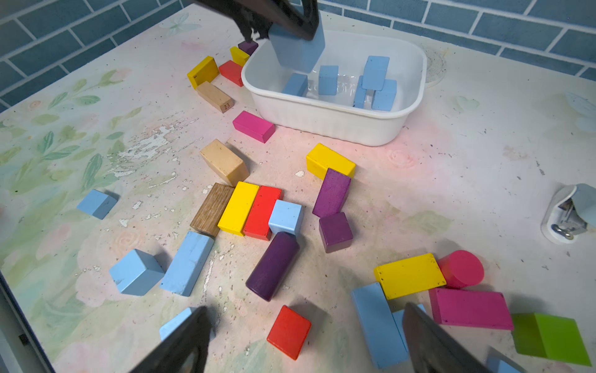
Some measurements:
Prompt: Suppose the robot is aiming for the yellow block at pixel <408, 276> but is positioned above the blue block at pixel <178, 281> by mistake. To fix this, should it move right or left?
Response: right

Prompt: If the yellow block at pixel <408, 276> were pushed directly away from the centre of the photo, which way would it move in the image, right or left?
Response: right

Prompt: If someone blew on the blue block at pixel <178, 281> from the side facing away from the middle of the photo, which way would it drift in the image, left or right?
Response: right

